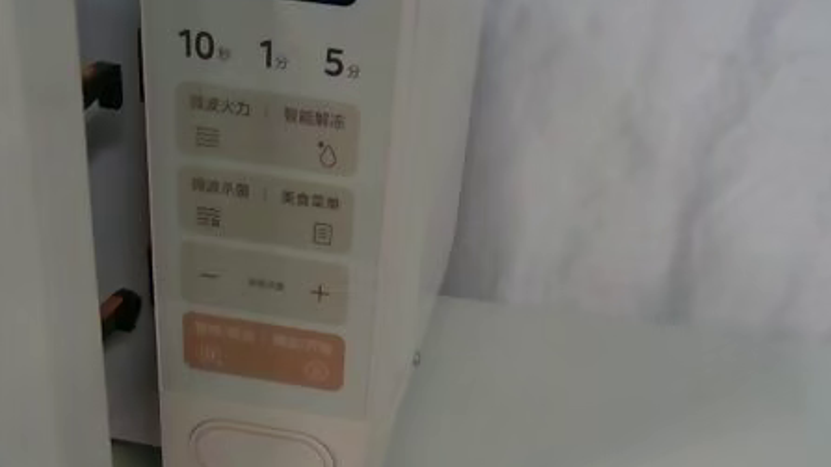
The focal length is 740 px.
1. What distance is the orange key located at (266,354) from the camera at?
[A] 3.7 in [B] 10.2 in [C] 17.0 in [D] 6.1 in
[B]
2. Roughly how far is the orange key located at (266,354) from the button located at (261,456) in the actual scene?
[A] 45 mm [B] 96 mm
[A]
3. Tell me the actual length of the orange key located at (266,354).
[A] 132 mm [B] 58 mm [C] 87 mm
[B]
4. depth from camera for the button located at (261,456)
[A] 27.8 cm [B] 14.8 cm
[A]
